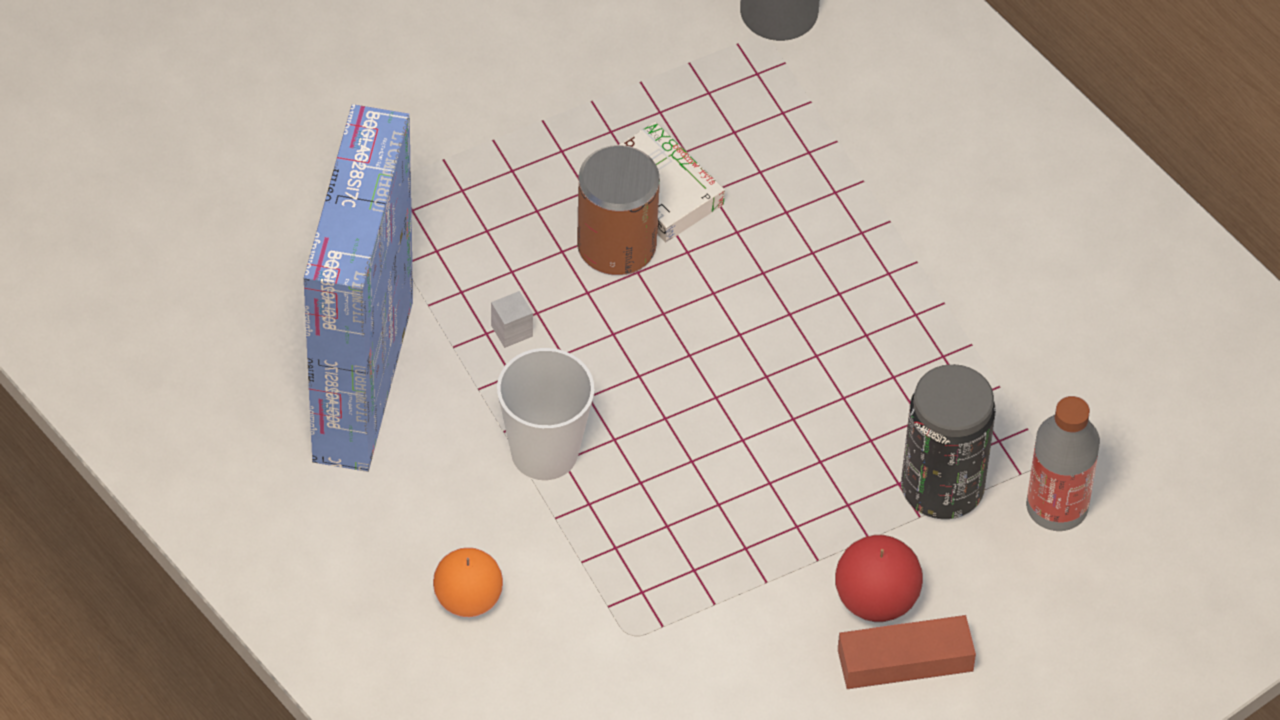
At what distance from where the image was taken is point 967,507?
475.2 centimetres

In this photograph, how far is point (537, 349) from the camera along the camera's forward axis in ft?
15.530

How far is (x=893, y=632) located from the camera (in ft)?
15.300

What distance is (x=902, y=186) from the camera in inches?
195.92

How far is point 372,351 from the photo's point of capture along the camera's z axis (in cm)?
467.1

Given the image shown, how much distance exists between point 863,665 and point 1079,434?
0.277 meters

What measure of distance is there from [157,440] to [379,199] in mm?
357

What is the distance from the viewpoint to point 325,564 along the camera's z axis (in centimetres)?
472.4

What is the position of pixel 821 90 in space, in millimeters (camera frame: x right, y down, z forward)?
(172, -255, 5038)

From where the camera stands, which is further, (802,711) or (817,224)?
(817,224)

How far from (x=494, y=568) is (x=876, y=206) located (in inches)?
22.01

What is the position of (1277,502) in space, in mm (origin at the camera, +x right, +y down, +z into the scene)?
(573, 128, 4786)

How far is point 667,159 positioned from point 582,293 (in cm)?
15.9

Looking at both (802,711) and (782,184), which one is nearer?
(802,711)

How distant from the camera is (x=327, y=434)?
4741mm

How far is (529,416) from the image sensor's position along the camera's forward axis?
4.793 meters
